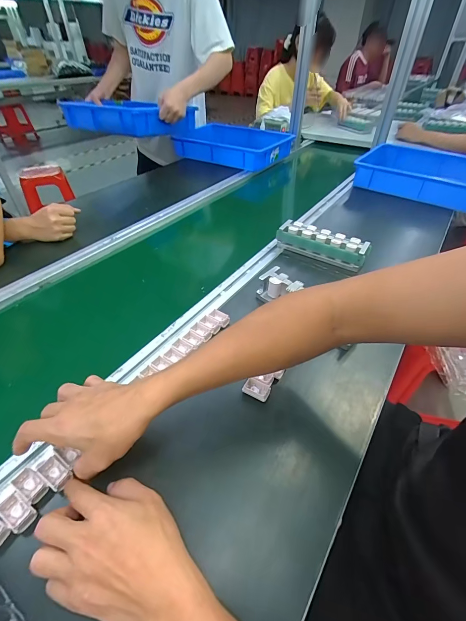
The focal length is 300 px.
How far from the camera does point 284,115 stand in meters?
1.365

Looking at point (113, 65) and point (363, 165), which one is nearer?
point (363, 165)

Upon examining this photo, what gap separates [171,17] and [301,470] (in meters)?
1.373

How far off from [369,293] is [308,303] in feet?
0.188

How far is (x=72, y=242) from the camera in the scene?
30.09 inches

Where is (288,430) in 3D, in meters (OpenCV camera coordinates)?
(0.071, 0.154, 0.382)

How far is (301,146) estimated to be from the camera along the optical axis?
4.377 feet

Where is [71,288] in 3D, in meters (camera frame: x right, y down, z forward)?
(-0.563, -0.077, 1.038)

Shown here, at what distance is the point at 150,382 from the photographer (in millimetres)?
296

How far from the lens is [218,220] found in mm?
1354

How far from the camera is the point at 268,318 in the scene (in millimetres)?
305

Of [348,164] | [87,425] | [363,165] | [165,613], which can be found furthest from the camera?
[348,164]

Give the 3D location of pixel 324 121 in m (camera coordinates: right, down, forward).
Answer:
(0.526, -1.084, 1.706)

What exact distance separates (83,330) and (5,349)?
23.2 centimetres

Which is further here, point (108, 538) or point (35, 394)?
point (35, 394)

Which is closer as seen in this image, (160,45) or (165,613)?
(165,613)

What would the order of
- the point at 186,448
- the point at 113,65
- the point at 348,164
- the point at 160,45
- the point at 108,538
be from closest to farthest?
1. the point at 108,538
2. the point at 186,448
3. the point at 160,45
4. the point at 113,65
5. the point at 348,164

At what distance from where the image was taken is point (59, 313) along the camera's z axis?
1024 mm

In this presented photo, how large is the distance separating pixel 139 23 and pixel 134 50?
9.0 cm

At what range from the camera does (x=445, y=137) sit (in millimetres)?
1267

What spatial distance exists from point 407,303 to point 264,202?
1.193 metres

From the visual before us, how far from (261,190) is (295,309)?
42.86 inches

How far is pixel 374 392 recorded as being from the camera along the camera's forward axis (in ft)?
1.355
